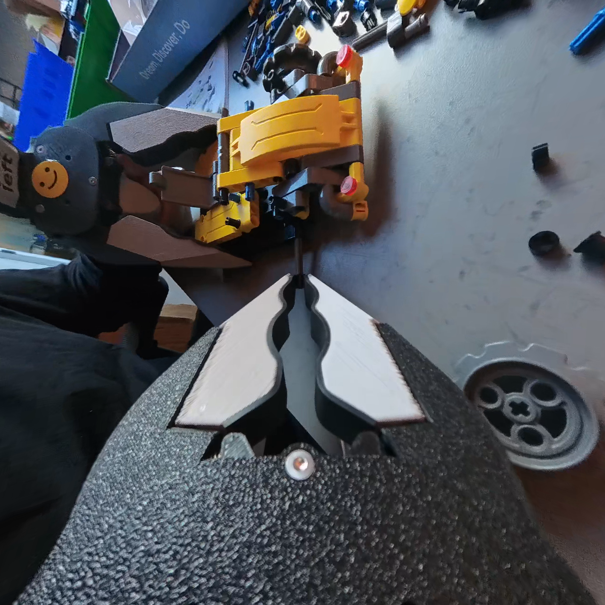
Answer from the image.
Depth to the surface at (82, 325), please. In millimetres, please. Just the number. Answer: 367
Range to the surface at (538, 452)? In millimetres, please. Just the number. Answer: 72
Range to the surface at (31, 422)? In millimetres, please. Just the number. Answer: 207
When you look at this picture and think about how far things are from the camera, which would you say is nearer, the surface at (521, 569) or the surface at (26, 469)? Answer: surface at (521, 569)
Please give distance of the surface at (26, 469) from the surface at (538, 452). In millimetres, please. Just the number. Answer: 305
Depth estimate for the surface at (238, 263), please. In millimetres, please. Just the number. Answer: 186
Depth to the surface at (43, 465), please. In millimetres, please. Just the number. Answer: 194
What's the 3D distance the surface at (238, 263) to the surface at (82, 325)? In millimetres, please. Just the number. Answer: 333
